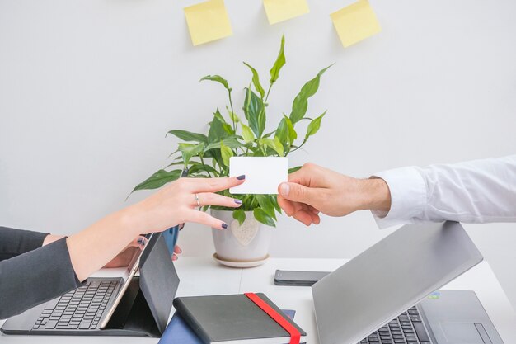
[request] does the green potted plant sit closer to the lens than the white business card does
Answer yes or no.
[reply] No
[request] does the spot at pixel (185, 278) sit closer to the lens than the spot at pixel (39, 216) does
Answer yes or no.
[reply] Yes
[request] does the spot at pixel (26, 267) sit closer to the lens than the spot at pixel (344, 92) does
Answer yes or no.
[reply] Yes
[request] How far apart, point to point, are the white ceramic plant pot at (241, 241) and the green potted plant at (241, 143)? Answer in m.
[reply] About 0.18m
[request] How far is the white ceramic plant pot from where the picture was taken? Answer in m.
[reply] About 1.60m
